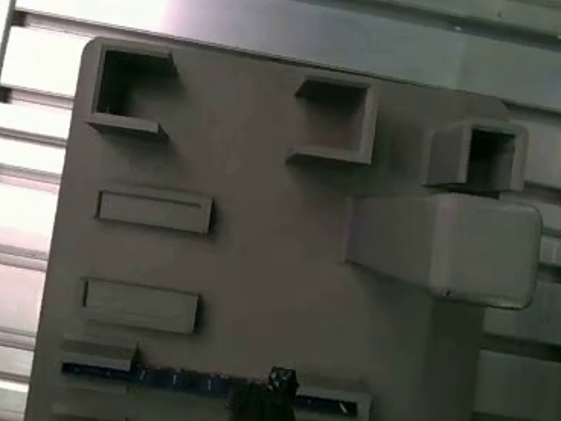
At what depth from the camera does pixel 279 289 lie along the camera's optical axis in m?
0.300

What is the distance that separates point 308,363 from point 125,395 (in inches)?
3.55

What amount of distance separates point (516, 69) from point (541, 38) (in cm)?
2.3

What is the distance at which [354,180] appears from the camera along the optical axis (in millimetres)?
303

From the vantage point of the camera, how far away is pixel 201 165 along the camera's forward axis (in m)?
0.294

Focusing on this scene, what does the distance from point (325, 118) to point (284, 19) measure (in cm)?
5.5

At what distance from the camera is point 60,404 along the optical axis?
288 mm

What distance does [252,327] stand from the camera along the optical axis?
0.299 m

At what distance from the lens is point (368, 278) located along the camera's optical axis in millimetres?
305

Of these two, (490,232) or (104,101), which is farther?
(104,101)

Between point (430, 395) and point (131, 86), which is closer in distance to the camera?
point (131, 86)

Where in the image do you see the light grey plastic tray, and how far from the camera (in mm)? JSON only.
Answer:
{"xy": [253, 273], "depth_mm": 298}

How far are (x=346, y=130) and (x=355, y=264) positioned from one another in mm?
66

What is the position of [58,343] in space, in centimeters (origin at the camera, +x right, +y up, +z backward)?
(-10.8, -6.5, -28.7)

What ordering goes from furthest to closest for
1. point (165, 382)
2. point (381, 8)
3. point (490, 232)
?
1. point (381, 8)
2. point (165, 382)
3. point (490, 232)

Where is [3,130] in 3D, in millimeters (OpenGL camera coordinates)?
(-139, 40, -289)

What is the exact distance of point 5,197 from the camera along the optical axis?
0.289m

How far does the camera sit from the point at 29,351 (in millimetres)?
292
